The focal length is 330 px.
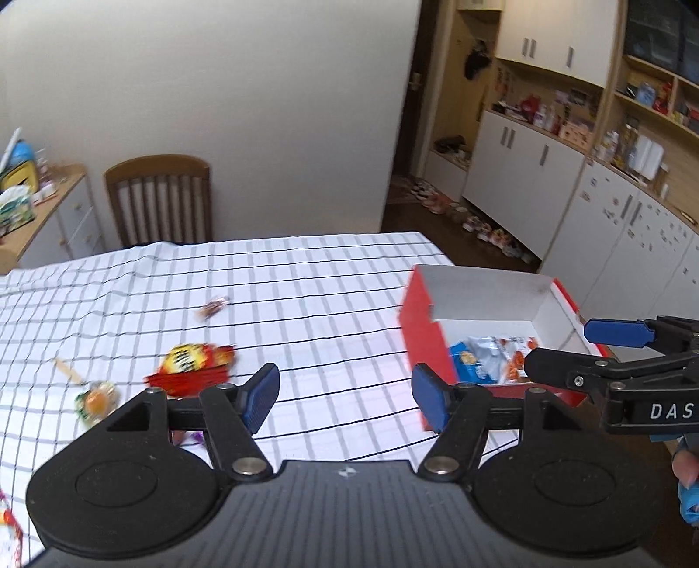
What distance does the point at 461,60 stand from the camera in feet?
7.619

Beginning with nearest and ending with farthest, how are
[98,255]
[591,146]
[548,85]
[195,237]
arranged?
[98,255]
[195,237]
[591,146]
[548,85]

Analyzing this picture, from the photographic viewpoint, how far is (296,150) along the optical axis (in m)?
1.168

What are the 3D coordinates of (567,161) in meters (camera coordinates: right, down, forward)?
(1.343, -0.790, 1.545)

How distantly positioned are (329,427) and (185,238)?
105.3 cm

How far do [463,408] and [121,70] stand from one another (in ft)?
4.189

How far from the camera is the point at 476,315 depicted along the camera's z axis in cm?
52.3

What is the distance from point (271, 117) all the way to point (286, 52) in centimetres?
25.5

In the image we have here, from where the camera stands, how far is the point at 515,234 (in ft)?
6.824

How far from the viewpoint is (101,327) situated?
0.409m

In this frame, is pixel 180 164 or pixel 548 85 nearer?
pixel 180 164

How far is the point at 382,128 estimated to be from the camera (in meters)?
1.217

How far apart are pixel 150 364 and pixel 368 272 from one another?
404mm

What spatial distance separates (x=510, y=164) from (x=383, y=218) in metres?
1.046

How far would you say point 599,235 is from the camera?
56.31 inches

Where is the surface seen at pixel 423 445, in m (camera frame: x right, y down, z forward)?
(0.091, 0.185, 0.352)

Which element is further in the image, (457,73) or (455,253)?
(457,73)

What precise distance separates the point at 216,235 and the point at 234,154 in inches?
13.75

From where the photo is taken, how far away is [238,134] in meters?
1.044

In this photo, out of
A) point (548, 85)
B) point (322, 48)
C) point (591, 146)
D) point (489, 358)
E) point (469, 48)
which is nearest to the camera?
point (489, 358)

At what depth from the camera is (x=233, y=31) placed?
788 mm

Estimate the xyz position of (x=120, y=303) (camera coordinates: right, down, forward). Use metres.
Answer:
(-0.380, 0.021, 0.454)

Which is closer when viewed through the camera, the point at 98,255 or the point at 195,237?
the point at 98,255
